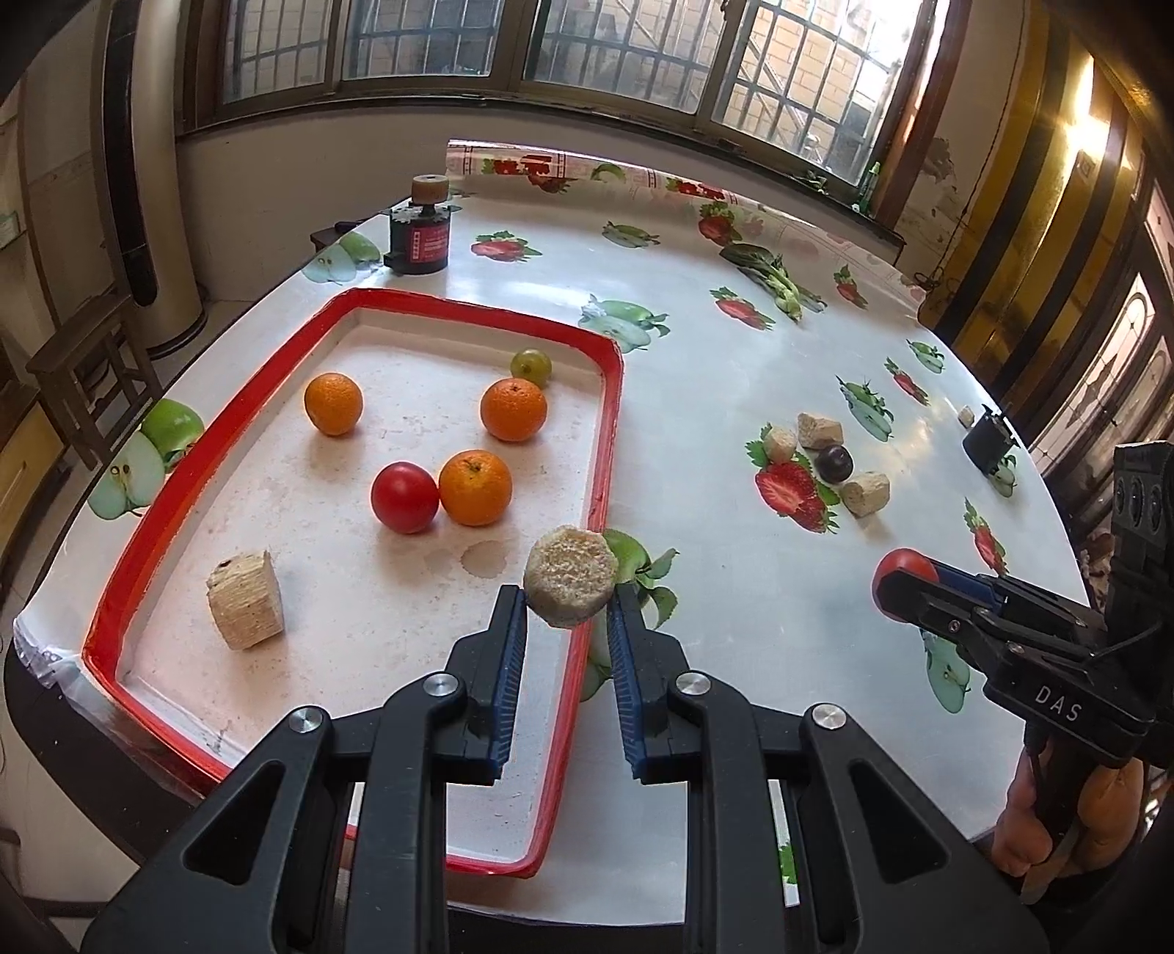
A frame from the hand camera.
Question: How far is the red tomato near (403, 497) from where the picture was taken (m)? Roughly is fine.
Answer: 0.19 meters.

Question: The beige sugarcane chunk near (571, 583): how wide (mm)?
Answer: 23 millimeters.

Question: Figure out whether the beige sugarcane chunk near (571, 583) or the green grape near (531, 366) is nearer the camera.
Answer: The beige sugarcane chunk.

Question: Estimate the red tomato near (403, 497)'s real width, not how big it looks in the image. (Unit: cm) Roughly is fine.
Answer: 3 centimeters.

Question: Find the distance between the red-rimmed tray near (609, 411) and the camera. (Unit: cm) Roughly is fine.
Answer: 26 centimeters.

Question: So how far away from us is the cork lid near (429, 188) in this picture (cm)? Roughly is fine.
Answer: 32 centimeters.

